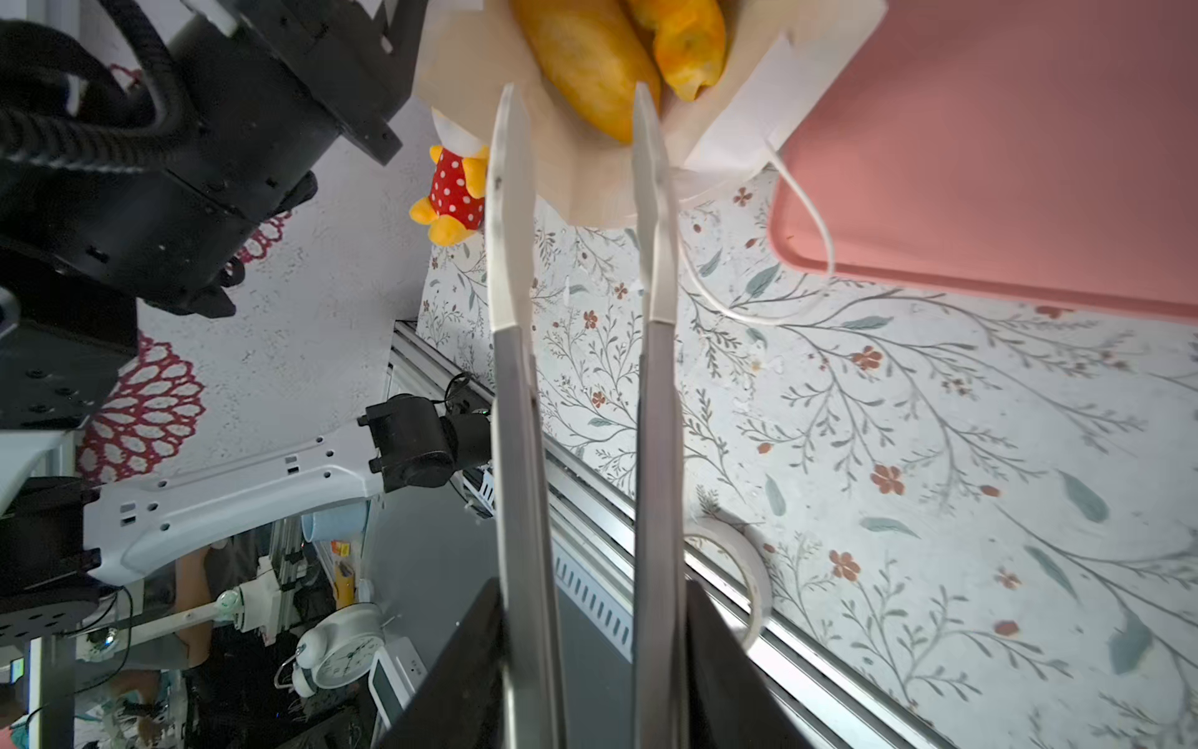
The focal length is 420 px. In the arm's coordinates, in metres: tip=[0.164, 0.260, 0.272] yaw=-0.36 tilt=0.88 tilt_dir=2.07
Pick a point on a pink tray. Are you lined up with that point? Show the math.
Pink tray: at (1005, 163)
Going straight down, the gripper lands at: (845, 462)
Gap right in the picture ≈ 0.086 m
Gap up in the picture ≈ 0.164 m
Picture right, in the arm's axes = (cos(yaw), sin(yaw)) = (cos(-0.36), sin(-0.36)) = (0.936, -0.352)
Picture up, in the arm's axes = (-sin(yaw), cos(yaw)) = (0.352, 0.936)
Move = gap right * picture right + gap up * picture up = 0.086 * (0.936, -0.352) + 0.164 * (0.352, 0.936) = (0.138, 0.123) m
Goal = tip + move = (0.164, 0.260) + (0.138, 0.123) = (0.302, 0.383) m
Length of the move = sqrt(0.138^2 + 0.123^2) = 0.185 m
Lined up (within 0.02 m)? 0.185 >= 0.02, so no
